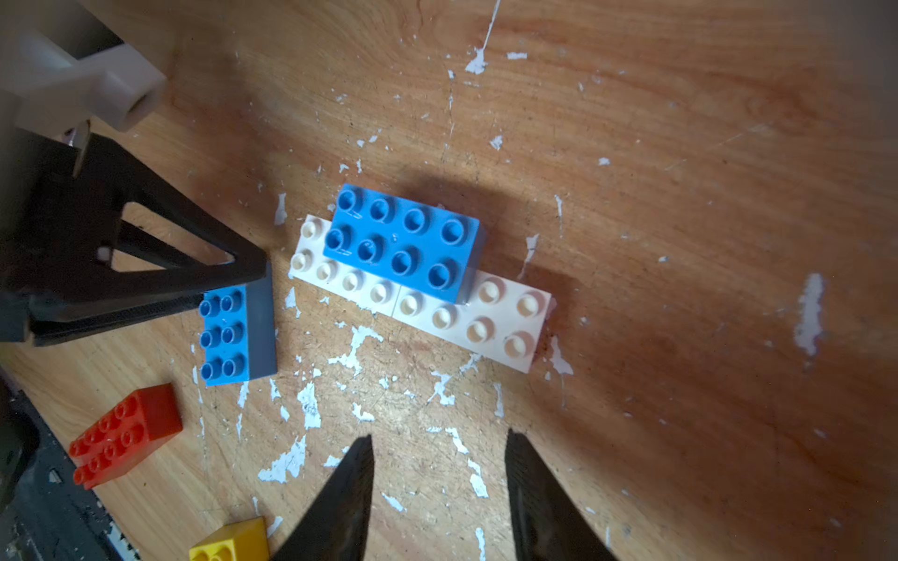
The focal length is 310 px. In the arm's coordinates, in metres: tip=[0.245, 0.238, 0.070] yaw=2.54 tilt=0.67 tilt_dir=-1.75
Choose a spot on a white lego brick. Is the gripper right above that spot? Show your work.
White lego brick: pixel (494, 326)
Where the gripper would land: (481, 406)
Error right in the image ≈ 0.010 m
Error up in the image ≈ 0.036 m
Image right, in the arm's axes = (cos(yaw), sin(yaw)) = (cos(2.54), sin(2.54)) = (-0.824, 0.566)
Image up, in the arm's axes = (-sin(yaw), cos(yaw)) = (-0.566, -0.824)
Move = error right * image right + error up * image up = 0.010 * (-0.824, 0.566) + 0.036 * (-0.566, -0.824) = (-0.029, -0.024) m
Target = tip + move = (0.245, 0.238) + (-0.029, -0.024) = (0.216, 0.214) m
Distance to move = sqrt((-0.029)^2 + (-0.024)^2) = 0.038 m
Lined up (within 0.02 m)? 0.038 >= 0.02, so no
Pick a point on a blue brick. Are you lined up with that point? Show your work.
Blue brick: pixel (409, 242)
Where the gripper would land: (481, 406)
Error right in the image ≈ -0.021 m
Error up in the image ≈ 0.067 m
Image right, in the arm's axes = (cos(yaw), sin(yaw)) = (cos(2.54), sin(2.54)) = (-0.824, 0.566)
Image up, in the arm's axes = (-sin(yaw), cos(yaw)) = (-0.566, -0.824)
Move = error right * image right + error up * image up = -0.021 * (-0.824, 0.566) + 0.067 * (-0.566, -0.824) = (-0.021, -0.067) m
Target = tip + move = (0.245, 0.238) + (-0.021, -0.067) = (0.224, 0.171) m
Distance to move = sqrt((-0.021)^2 + (-0.067)^2) = 0.070 m
Lined up (within 0.02 m)? 0.070 >= 0.02, so no
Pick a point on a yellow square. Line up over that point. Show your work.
Yellow square: pixel (238, 542)
Where the gripper would land: (481, 406)
Error right in the image ≈ -0.126 m
Error up in the image ≈ -0.071 m
Image right, in the arm's axes = (cos(yaw), sin(yaw)) = (cos(2.54), sin(2.54)) = (-0.824, 0.566)
Image up, in the arm's axes = (-sin(yaw), cos(yaw)) = (-0.566, -0.824)
Move = error right * image right + error up * image up = -0.126 * (-0.824, 0.566) + (-0.071) * (-0.566, -0.824) = (0.144, -0.013) m
Target = tip + move = (0.245, 0.238) + (0.144, -0.013) = (0.389, 0.225) m
Distance to move = sqrt(0.144^2 + (-0.013)^2) = 0.145 m
Lined up to begin with (within 0.02 m)? 0.145 >= 0.02, so no
